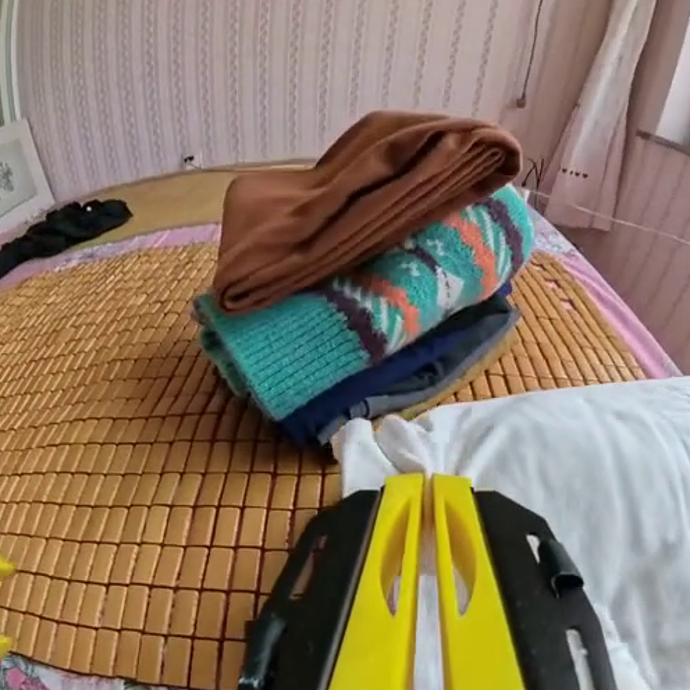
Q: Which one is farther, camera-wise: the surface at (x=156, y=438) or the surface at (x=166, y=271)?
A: The surface at (x=166, y=271).
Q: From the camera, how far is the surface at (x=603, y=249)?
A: 142.6 cm.
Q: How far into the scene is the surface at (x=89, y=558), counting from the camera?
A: 27.5 cm.
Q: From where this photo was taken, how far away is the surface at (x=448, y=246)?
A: 33.7 cm.
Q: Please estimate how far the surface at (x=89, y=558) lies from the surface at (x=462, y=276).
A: 40.9 cm.
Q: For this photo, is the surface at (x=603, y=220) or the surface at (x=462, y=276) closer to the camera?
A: The surface at (x=462, y=276).
